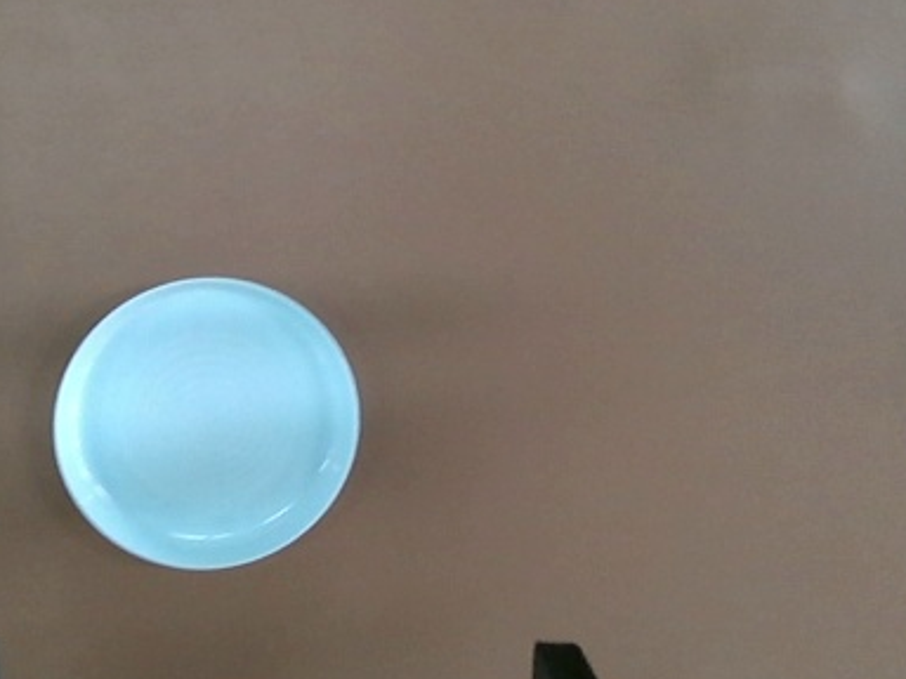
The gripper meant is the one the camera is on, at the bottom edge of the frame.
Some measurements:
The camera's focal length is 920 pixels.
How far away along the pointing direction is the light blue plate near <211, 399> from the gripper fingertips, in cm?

41.0

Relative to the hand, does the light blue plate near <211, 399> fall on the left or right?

left

